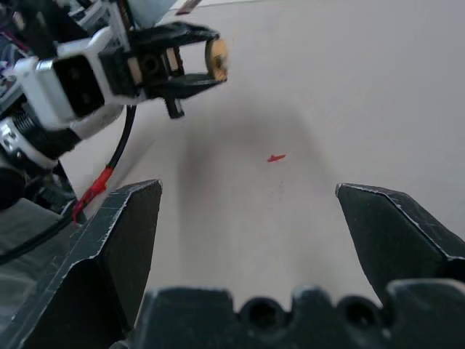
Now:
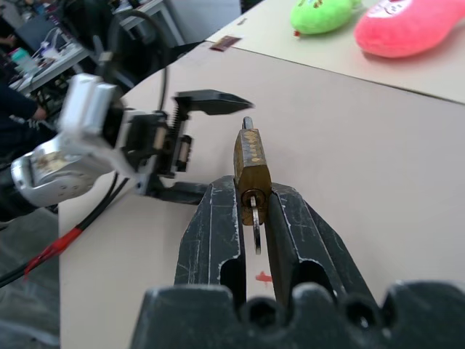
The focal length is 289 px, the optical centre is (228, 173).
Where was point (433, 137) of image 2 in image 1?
[389, 21]
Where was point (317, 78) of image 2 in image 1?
[280, 10]
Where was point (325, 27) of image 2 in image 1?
out of view
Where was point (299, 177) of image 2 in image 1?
[282, 84]
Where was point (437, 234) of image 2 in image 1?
[404, 84]
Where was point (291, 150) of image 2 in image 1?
[271, 68]
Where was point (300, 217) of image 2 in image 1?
on the gripper
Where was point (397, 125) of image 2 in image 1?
[358, 22]
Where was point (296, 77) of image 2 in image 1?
[262, 14]
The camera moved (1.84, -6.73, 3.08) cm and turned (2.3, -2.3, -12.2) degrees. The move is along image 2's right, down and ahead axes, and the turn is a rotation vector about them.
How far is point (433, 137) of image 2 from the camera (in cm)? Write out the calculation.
Same point in image 1: (389, 21)
Lens distortion: small
Corrected for the turn = (389, 21) rotated by (-2.3, 2.3, 12.2) degrees = (429, 70)
Parallax in y = 70 - 137 = -67 px
Pixels from centre = 70 - 173 = -103 px
Depth = (focal length · move down - pixels from centre · move ahead) / parallax = (289 · (-6.73) - (-103) · 3.08) / (-67) = (-1944.97 - (-317.24)) / (-67) = -1627.73 / (-67) = 24.3 cm
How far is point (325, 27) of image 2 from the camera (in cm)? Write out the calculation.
Same point in image 1: out of view, so can't triangulate
Depth by eye ≈ 41.0 cm
